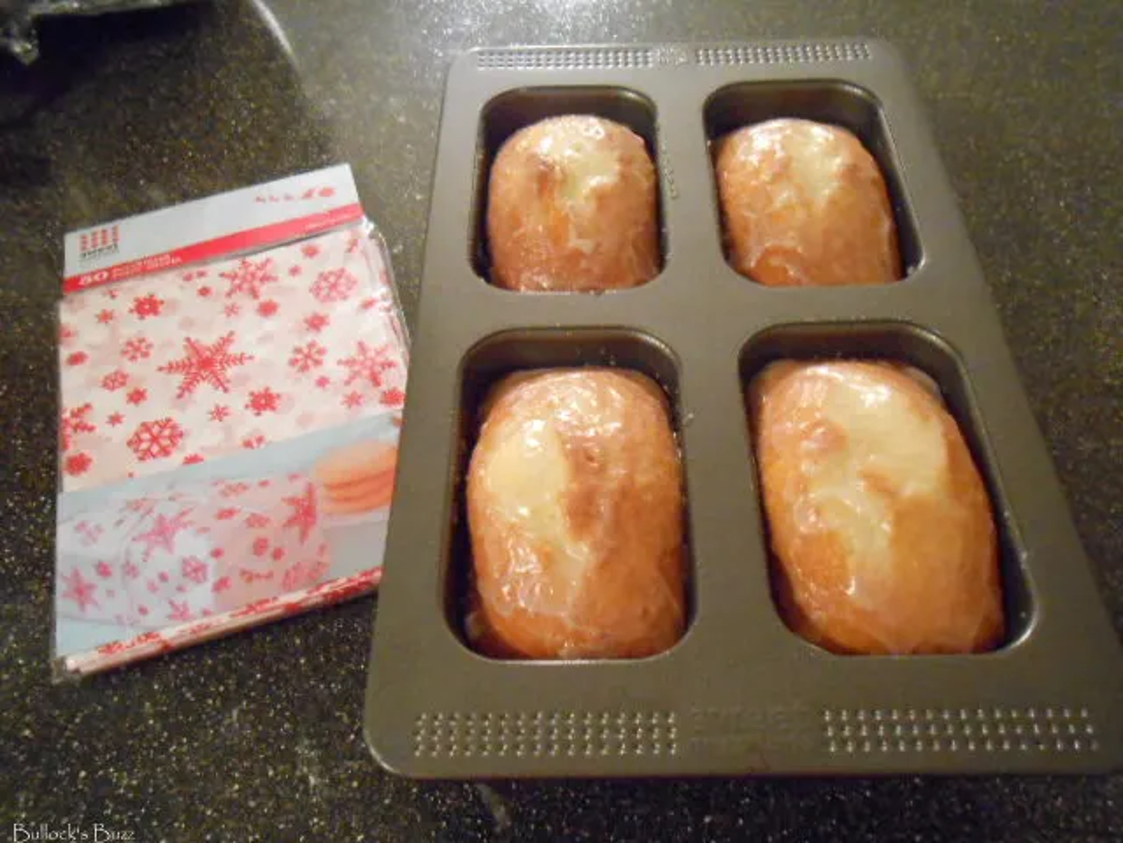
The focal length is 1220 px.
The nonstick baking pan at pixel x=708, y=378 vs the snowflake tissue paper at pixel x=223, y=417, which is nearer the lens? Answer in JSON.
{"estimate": "nonstick baking pan"}
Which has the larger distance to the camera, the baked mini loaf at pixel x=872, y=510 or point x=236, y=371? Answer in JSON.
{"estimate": "point x=236, y=371"}
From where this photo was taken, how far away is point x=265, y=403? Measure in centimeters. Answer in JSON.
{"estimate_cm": 53.7}
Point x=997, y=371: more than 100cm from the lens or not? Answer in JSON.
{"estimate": false}
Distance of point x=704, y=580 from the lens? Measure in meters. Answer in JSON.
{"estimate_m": 0.422}
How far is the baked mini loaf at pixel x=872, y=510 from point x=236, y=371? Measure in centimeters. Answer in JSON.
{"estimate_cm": 28.9}
